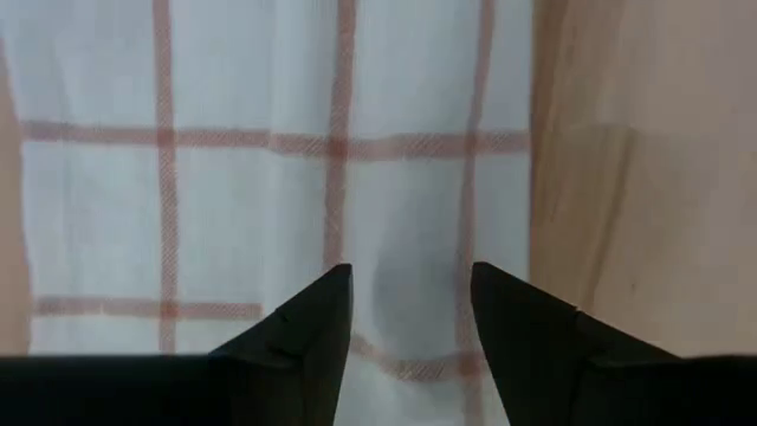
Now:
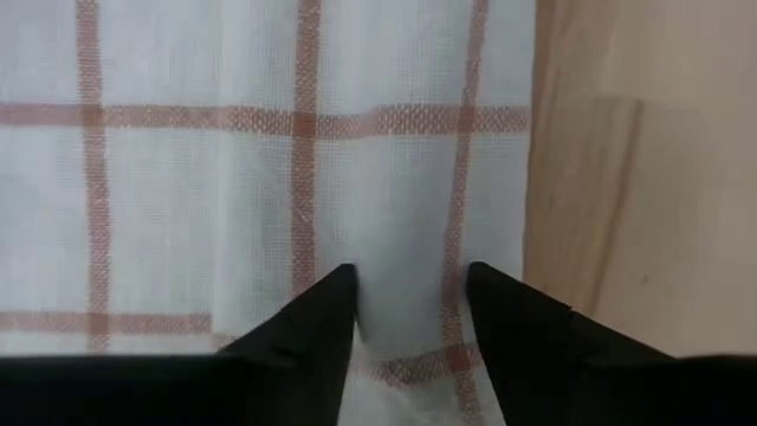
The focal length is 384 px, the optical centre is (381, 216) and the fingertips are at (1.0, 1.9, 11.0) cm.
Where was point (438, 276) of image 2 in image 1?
[448, 278]
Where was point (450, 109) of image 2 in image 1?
[457, 135]
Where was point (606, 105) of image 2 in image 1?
[602, 133]
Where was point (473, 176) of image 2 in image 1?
[479, 193]
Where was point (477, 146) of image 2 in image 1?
[481, 165]
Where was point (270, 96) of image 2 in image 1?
[309, 123]
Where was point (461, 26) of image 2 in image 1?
[467, 68]
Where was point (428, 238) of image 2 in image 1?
[439, 245]
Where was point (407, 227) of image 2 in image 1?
[421, 237]
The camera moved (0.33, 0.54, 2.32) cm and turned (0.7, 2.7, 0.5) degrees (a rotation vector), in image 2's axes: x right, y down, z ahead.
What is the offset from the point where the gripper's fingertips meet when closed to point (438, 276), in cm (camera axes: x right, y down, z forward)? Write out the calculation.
In image 1: (448, 278)
Lens distortion: small
With the camera's turn undone = (448, 278) rotated by (-0.7, -2.7, -0.5) degrees = (430, 282)
Shift in x = 430 - 438 = -8 px, too small to triangulate
Estimated depth ≈ 11.3 cm
Right of the camera = (x - centre x) × depth / focal length = (438 - 381) × 11.3 / 384 = 1.7 cm
Down from the camera = (y - centre y) × depth / focal length = (276 - 216) × 11.3 / 384 = 1.8 cm
From the fingertips = (right, down, depth) - fingertips = (1.7, 1.8, 11.3) - (1.0, 1.9, 11.0) = (0.7, -0.1, 0.3) cm
Is that point where the fingertips would close? yes
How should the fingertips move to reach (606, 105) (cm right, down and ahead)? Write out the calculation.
In image 1: (602, 133)
Lens distortion: small
With the camera's turn undone = (602, 133) rotated by (-0.7, -2.7, -0.5) degrees = (577, 138)
Shift in y = 138 - 105 = 33 px
Pixels from centre = 138 - 216 = -78 px
Depth = (focal length × move down - pixels from centre × move ahead) / shift = (384 × 0.54 - (-78) × 2.32) / 33 = (207.36 - (-180.96)) / 33 = 388.32 / 33 = 11.8 cm
Right of the camera = (x - centre x) × depth / focal length = (606 - 381) × 11.8 / 384 = 6.9 cm
Down from the camera = (y - centre y) × depth / focal length = (105 - 216) × 11.8 / 384 = -3.4 cm
From the fingertips = (right, down, depth) - fingertips = (6.9, -3.4, 11.8) - (1.0, 1.9, 11.0) = (5.9, -5.3, 0.8) cm
Is that point where the fingertips would close? no
